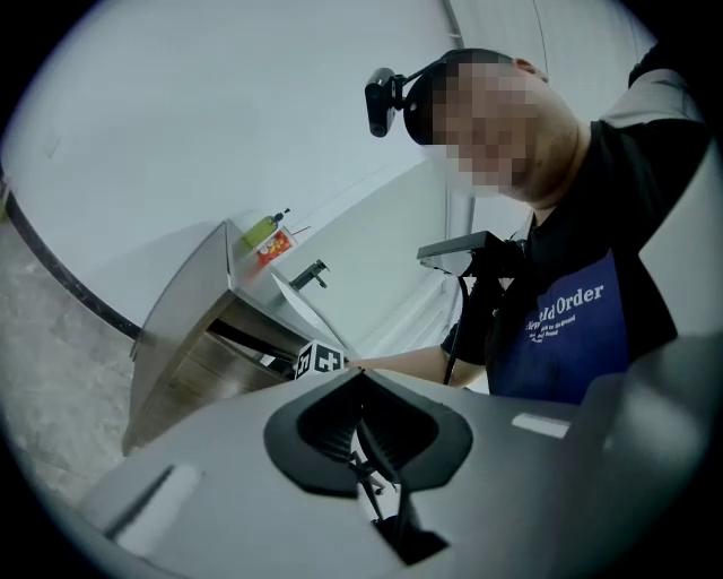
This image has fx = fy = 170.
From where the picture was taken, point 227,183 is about 459 mm away.
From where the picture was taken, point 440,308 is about 2809 mm away.
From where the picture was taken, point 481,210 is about 1462 mm away.
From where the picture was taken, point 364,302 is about 1552 mm away.
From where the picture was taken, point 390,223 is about 1237 mm away.
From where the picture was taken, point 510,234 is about 1502 mm away.
